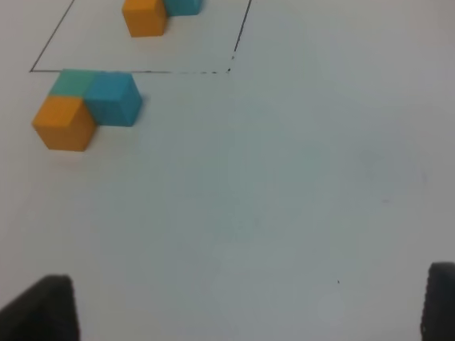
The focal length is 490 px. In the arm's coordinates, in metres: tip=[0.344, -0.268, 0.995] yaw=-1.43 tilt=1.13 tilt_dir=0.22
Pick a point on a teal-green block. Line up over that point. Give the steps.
Teal-green block: pixel (73, 81)
Going straight down, the gripper lands: below the picture
Offset right in the picture ≈ -0.169 m
Offset up in the picture ≈ 0.319 m
Picture right, in the arm's axes = (cos(yaw), sin(yaw)) = (cos(-1.43), sin(-1.43)) = (0.140, -0.990)
Picture up, in the arm's axes = (-sin(yaw), cos(yaw)) = (0.990, 0.140)
Move = offset right × picture right + offset up × picture up = -0.169 × (0.140, -0.990) + 0.319 × (0.990, 0.140) = (0.292, 0.212) m
New position = tip + move = (0.344, -0.268) + (0.292, 0.212) = (0.636, -0.056) m
Distance to move = √(0.292² + 0.212²) = 0.361 m
Already lined up (within 0.02 m)? 0.361 ≥ 0.02, so no
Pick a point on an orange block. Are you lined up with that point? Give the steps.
Orange block: pixel (63, 123)
Going straight down, the gripper lands: below the picture
Offset right in the picture ≈ -0.170 m
Offset up in the picture ≈ 0.267 m
Picture right, in the arm's axes = (cos(yaw), sin(yaw)) = (cos(-1.43), sin(-1.43)) = (0.140, -0.990)
Picture up, in the arm's axes = (-sin(yaw), cos(yaw)) = (0.990, 0.140)
Move = offset right × picture right + offset up × picture up = -0.170 × (0.140, -0.990) + 0.267 × (0.990, 0.140) = (0.241, 0.206) m
New position = tip + move = (0.344, -0.268) + (0.241, 0.206) = (0.585, -0.062) m
Distance to move = √(0.241² + 0.206²) = 0.317 m
Lined up (within 0.02 m)? 0.317 ≥ 0.02, so no
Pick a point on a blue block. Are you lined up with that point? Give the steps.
Blue block: pixel (113, 101)
Going straight down, the gripper lands: below the picture
Offset right in the picture ≈ -0.129 m
Offset up in the picture ≈ 0.290 m
Picture right, in the arm's axes = (cos(yaw), sin(yaw)) = (cos(-1.43), sin(-1.43)) = (0.140, -0.990)
Picture up, in the arm's axes = (-sin(yaw), cos(yaw)) = (0.990, 0.140)
Move = offset right × picture right + offset up × picture up = -0.129 × (0.140, -0.990) + 0.290 × (0.990, 0.140) = (0.269, 0.168) m
New position = tip + move = (0.344, -0.268) + (0.269, 0.168) = (0.613, -0.100) m
Distance to move = √(0.269² + 0.168²) = 0.317 m
Lined up (within 0.02 m)? 0.317 ≥ 0.02, so no
